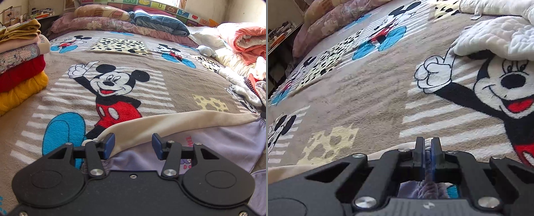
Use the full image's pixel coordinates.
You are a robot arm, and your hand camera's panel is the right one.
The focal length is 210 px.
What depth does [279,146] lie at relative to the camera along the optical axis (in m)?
0.450

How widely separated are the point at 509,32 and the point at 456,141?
0.535 feet

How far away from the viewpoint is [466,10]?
1.303ft

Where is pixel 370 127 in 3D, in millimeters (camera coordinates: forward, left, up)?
(304, 45, -29)

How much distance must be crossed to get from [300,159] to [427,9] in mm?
510

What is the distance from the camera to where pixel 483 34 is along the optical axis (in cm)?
25.1

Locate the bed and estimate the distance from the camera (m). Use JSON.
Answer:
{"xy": [373, 94], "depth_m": 0.364}

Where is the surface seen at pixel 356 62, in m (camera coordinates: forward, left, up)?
(0.544, 0.121, 0.121)

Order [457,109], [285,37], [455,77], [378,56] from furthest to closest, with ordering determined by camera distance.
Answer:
[285,37], [378,56], [455,77], [457,109]

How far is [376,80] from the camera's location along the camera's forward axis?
0.390 meters

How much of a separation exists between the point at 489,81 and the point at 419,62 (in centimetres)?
15.2

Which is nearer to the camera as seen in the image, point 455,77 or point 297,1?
point 455,77

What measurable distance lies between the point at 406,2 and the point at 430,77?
0.619m

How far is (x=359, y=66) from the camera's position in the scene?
0.504 m

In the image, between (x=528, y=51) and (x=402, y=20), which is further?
(x=402, y=20)

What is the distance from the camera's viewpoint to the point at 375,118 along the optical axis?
309 mm

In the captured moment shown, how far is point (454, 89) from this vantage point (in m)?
0.255

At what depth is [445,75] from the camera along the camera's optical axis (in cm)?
29.0
